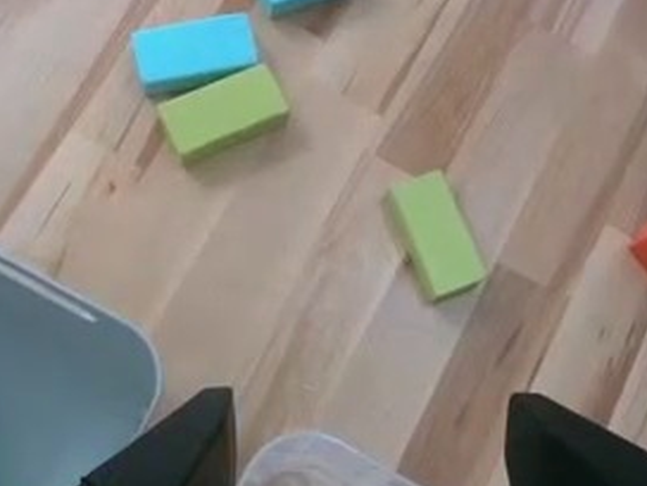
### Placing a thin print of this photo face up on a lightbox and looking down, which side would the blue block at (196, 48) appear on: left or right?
Left

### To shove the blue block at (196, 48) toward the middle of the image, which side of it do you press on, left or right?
Left

